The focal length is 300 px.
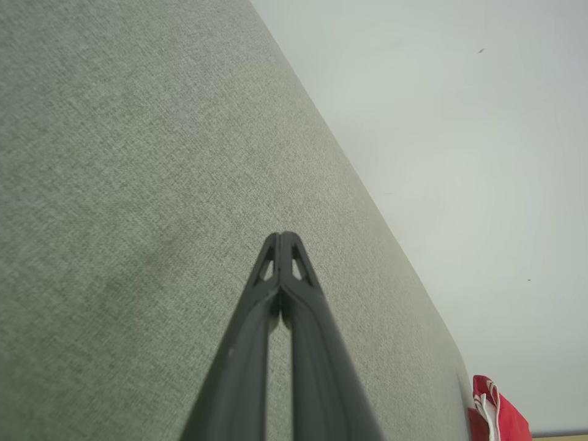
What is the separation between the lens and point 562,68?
44.9 cm

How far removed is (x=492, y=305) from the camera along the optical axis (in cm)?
74.6

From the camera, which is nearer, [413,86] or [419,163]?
[413,86]

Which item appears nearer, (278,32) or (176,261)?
(176,261)

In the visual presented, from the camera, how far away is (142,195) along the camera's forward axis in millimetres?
124

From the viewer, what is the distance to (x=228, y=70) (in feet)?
0.696

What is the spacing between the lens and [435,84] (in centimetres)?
49.0

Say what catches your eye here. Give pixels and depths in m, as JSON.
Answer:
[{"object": "garment", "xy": [497, 417], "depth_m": 0.409}]

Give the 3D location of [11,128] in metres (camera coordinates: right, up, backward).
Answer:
(-0.096, 0.032, -0.093)

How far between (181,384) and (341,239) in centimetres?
18.1

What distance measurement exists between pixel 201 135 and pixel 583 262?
82.4 cm

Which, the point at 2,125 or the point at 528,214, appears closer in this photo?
the point at 2,125

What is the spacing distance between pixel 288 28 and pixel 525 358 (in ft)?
3.263

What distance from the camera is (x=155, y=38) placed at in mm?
161

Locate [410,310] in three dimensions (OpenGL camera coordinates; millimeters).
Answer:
(143, -112, -369)

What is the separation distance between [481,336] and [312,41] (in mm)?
837

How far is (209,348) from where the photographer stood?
0.129m

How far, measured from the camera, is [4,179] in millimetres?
88
